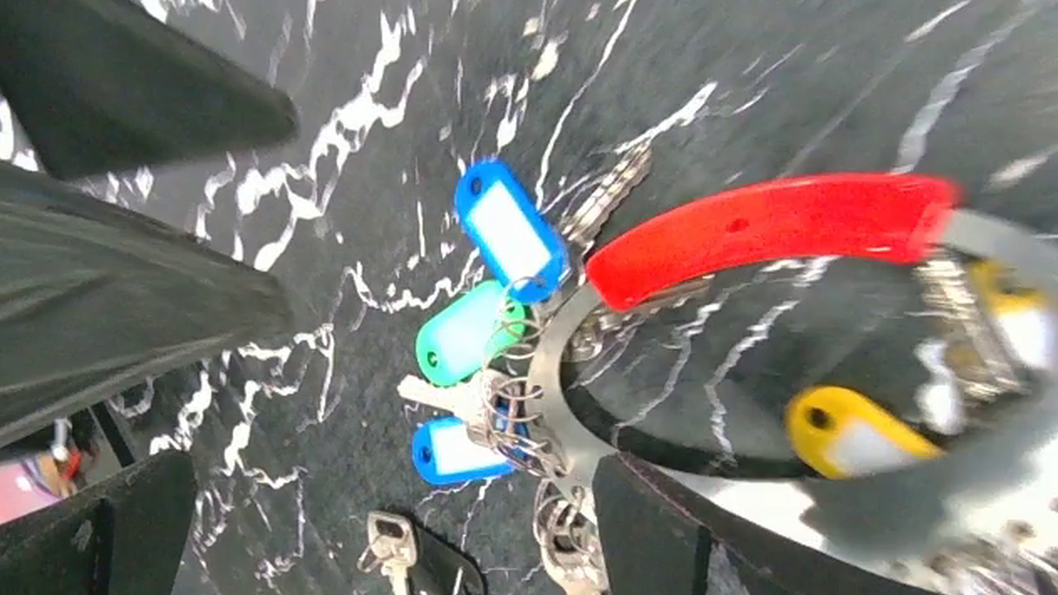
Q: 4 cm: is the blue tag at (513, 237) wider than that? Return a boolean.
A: False
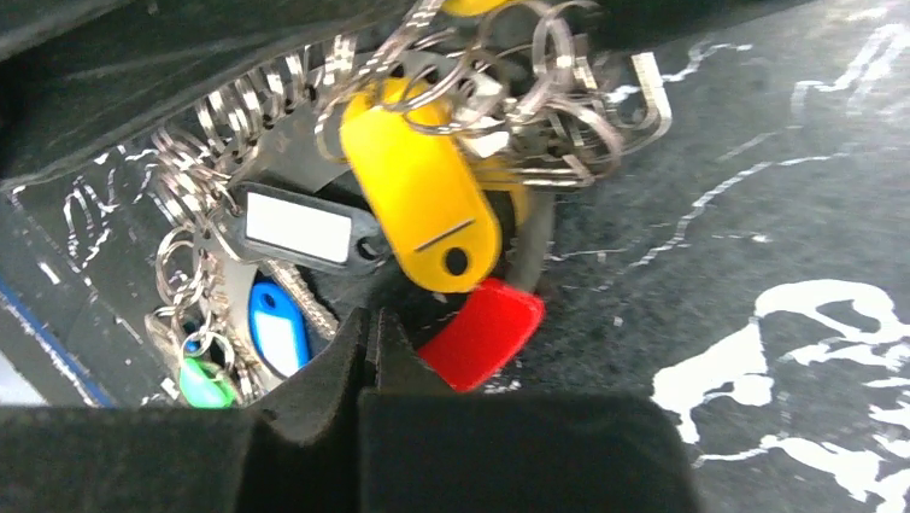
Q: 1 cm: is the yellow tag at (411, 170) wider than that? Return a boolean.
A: True
